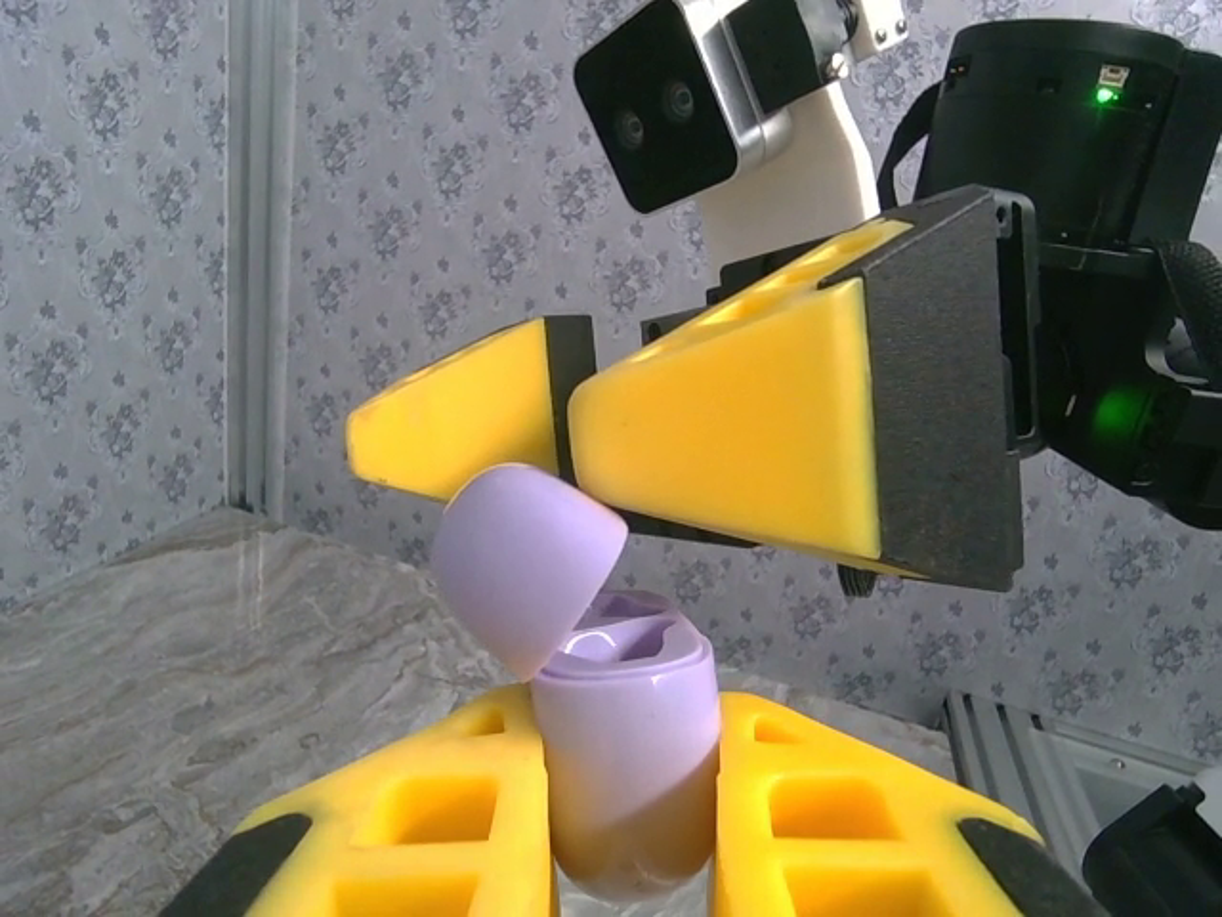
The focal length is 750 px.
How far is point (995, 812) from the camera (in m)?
0.063
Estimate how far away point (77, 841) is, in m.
0.393
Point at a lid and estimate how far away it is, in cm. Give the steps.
Location: (527, 549)
Endpoints: (468, 628), (568, 484)
Apparent size = √((568 − 468)² + (628 − 484)²) = 175 px
True size ≈ 1.8 cm
Distance = focal length × true size / apparent size = 750 × 1.8 / 175 = 7.7 cm
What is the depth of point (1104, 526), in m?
0.607
